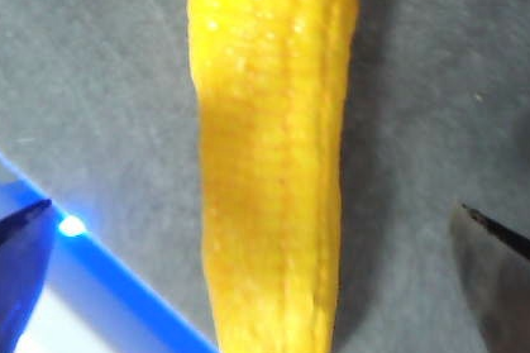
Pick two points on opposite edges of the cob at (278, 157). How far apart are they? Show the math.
Actual size ≈ 3.5 cm
Edge pixels: (200, 157), (339, 157)
Size in pixels = 339 - 200 = 139 px
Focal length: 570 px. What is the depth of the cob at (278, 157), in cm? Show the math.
Distance from the camera = focal length · actual size / size in pixels = 570 · 3.5 / 139 = 14.4 cm
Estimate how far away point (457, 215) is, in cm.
11.3
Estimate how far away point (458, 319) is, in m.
0.08
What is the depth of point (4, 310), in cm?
8.7
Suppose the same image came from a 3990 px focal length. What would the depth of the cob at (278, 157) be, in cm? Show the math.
Distance from the camera = focal length · actual size / size in pixels = 3990 · 3.5 / 139 = 100.5 cm
